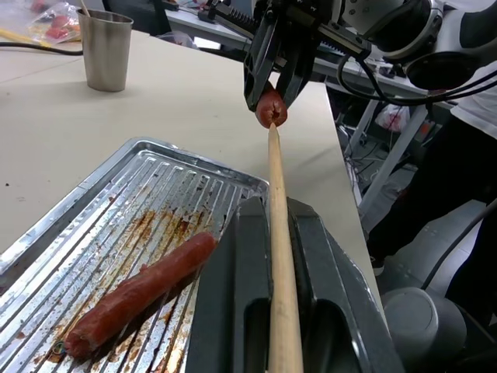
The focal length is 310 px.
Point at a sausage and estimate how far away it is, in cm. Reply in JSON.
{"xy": [135, 293], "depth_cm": 15.6}
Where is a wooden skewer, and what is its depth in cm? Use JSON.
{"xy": [287, 316], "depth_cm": 5.7}
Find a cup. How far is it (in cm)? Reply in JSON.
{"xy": [106, 31], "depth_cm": 36.3}
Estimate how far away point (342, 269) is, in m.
0.07
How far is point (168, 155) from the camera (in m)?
0.29
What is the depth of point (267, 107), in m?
0.17
